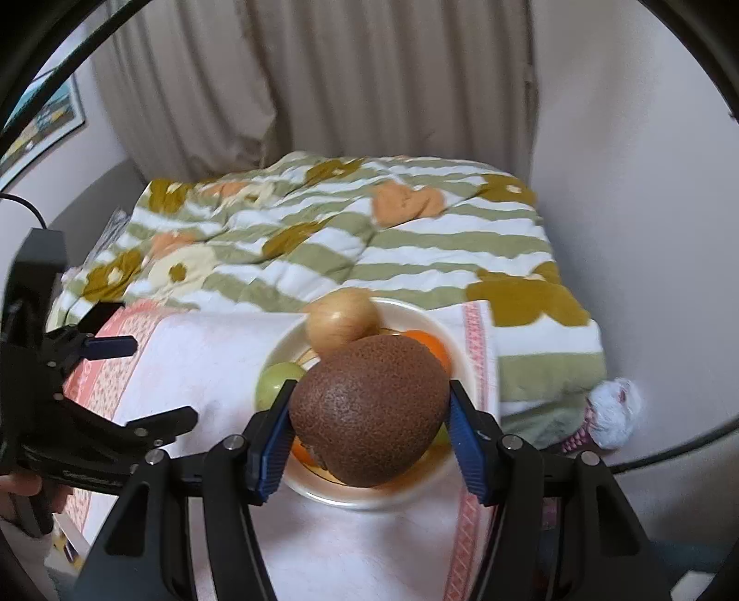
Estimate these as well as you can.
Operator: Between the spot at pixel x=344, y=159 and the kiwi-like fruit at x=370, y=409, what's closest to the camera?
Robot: kiwi-like fruit at x=370, y=409
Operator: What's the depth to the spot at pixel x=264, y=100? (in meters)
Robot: 0.886
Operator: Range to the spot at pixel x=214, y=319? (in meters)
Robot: 0.363
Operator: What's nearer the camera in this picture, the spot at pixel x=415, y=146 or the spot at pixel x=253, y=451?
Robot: spot at pixel x=253, y=451
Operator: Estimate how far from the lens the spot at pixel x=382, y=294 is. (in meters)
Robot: 0.535
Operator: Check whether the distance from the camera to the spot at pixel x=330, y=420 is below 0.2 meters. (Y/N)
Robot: Y
